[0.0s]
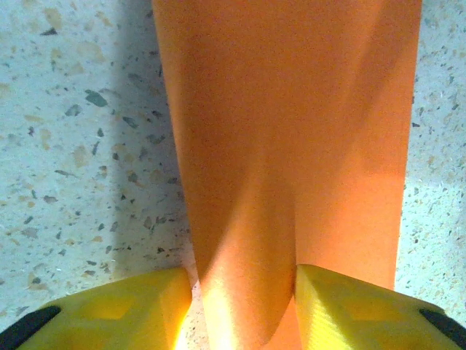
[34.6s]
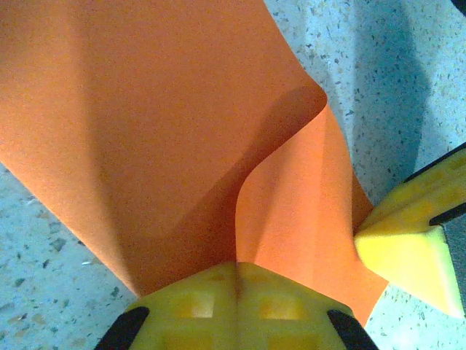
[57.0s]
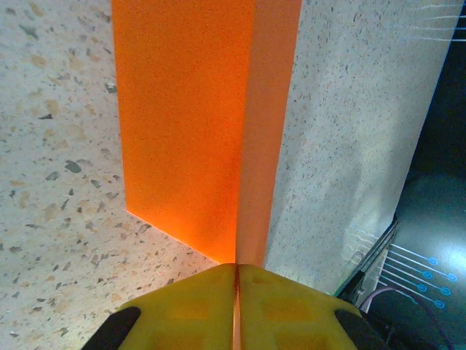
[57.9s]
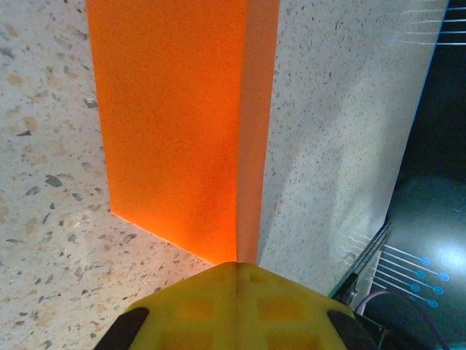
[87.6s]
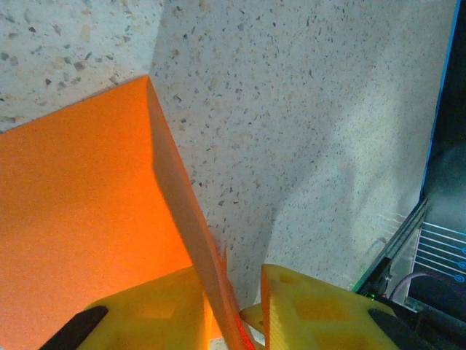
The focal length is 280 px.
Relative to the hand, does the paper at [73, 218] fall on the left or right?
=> Left
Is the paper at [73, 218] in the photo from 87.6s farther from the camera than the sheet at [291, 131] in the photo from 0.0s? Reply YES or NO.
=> YES
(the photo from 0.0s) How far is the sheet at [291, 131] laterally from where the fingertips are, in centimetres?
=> Right: 1.6 centimeters
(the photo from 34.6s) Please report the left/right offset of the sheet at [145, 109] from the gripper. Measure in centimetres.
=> Left: 2.6 centimeters
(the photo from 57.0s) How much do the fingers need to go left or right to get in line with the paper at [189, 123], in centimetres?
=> Left: 1.4 centimeters
